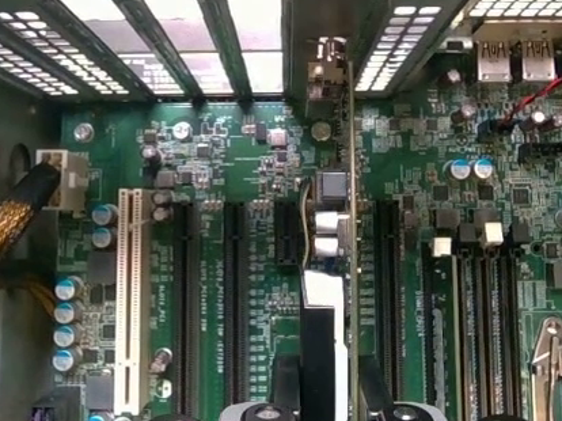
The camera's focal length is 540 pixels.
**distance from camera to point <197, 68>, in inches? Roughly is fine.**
Along the camera's viewing axis, point <197, 68> is 7 in out.

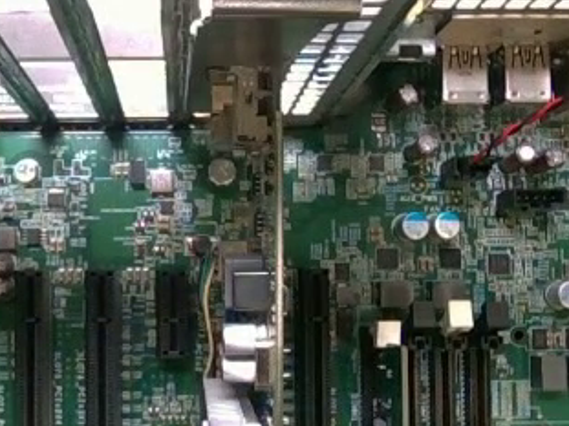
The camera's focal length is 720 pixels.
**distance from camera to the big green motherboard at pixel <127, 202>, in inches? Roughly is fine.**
Along the camera's viewing axis, the big green motherboard at pixel <127, 202> is 8 in out.

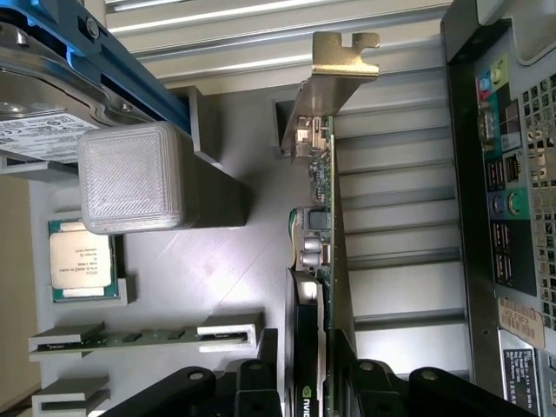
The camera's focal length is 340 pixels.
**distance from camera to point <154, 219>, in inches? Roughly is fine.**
Along the camera's viewing axis, point <154, 219> is 3 in out.

